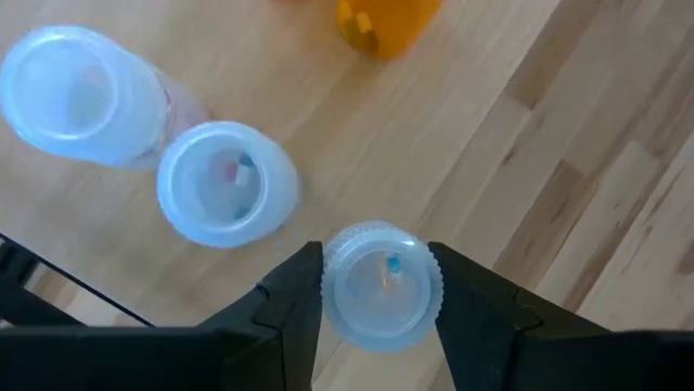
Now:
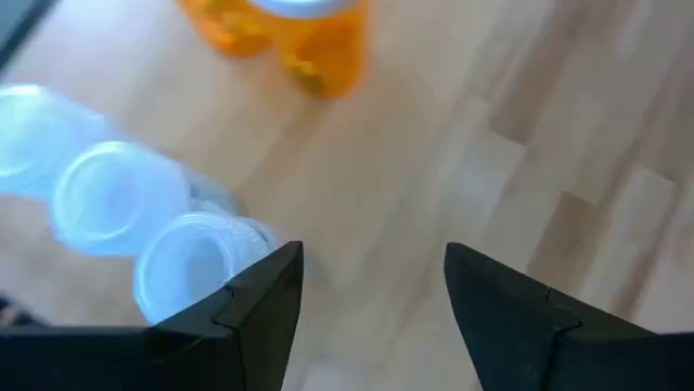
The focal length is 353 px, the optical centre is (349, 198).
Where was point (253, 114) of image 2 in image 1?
[299, 66]
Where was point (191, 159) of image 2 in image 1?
[230, 110]
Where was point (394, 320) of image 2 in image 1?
hidden
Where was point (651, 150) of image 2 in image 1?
[646, 128]
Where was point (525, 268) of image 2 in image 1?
[515, 229]
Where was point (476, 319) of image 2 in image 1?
on the gripper
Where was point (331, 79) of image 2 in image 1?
[388, 38]
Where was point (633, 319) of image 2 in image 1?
[598, 279]
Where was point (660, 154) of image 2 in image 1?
[654, 133]
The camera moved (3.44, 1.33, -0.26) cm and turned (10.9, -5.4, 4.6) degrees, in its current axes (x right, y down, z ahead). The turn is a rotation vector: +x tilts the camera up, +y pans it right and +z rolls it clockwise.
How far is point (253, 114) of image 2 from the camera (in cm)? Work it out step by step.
Match in image 1: (299, 66)
Lens distortion: small
With the camera's turn undone = (299, 66) rotated by (-10.9, 5.4, -4.6) degrees = (327, 142)
Disparity in x = 327 - 253 = 74 px
Pixels from centre = 327 - 349 = -22 px
Depth = (focal length · move right - pixels from centre · move ahead) / disparity = (353 · 3.44 - (-22) · (-0.26)) / 74 = (1214.32 - 5.72) / 74 = 1208.6 / 74 = 16.3 cm
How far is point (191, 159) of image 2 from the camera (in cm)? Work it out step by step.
Match in image 1: (230, 110)
Lens distortion: small
With the camera's turn undone = (230, 110) rotated by (-10.9, 5.4, -4.6) degrees = (265, 188)
Disparity in x = 265 - 191 = 74 px
Pixels from centre = 265 - 349 = -84 px
Depth = (focal length · move right - pixels from centre · move ahead) / disparity = (353 · 3.44 - (-84) · (-0.26)) / 74 = (1214.32 - 21.84) / 74 = 1192.48 / 74 = 16.1 cm
